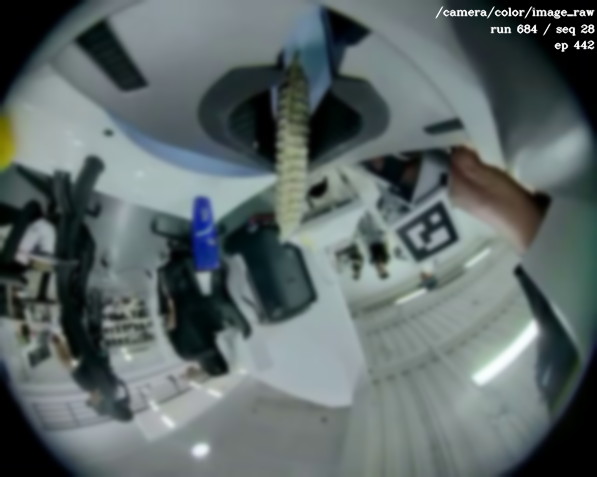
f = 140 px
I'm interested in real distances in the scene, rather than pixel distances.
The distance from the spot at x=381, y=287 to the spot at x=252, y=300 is 3.68 m.
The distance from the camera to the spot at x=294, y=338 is 1.64 m.
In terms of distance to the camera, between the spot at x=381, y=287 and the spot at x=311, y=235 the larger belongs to the spot at x=381, y=287.
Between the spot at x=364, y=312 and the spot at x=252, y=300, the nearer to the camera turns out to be the spot at x=252, y=300.
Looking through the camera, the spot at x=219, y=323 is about 0.76 m away.
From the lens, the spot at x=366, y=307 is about 3.54 m away.
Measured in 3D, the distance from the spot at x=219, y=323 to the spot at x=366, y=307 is 4.07 m.
